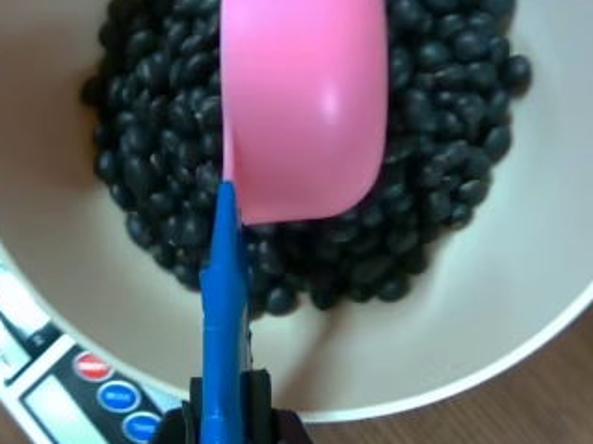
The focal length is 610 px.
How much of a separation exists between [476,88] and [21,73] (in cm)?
13.1

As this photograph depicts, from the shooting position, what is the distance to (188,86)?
0.596 feet

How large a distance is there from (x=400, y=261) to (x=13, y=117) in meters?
0.118

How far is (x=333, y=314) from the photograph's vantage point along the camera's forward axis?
182 mm

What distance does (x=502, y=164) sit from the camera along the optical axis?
0.189 m

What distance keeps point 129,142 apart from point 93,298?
5.6 cm

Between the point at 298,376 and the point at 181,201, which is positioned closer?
the point at 298,376

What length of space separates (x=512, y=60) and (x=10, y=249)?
0.149 m

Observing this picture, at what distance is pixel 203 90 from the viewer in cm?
18.2

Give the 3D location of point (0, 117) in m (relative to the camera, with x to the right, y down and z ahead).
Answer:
(-0.077, -0.027, 0.149)

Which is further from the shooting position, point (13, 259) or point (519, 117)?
point (519, 117)

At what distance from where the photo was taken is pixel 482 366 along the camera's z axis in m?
0.130

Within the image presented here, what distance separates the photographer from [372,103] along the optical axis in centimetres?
13.3

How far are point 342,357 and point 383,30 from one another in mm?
82

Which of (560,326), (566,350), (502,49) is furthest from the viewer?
(566,350)

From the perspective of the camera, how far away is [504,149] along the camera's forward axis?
0.613 ft

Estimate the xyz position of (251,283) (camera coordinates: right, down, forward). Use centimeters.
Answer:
(-1.4, 1.9, 18.3)

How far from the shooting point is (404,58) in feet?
0.602

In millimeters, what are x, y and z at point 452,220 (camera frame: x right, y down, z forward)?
(47, -1, 189)

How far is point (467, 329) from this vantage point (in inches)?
5.93

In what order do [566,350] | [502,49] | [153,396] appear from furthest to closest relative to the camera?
[566,350] > [153,396] > [502,49]

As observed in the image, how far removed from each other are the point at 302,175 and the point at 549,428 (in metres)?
0.154

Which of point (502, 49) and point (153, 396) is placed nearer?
point (502, 49)
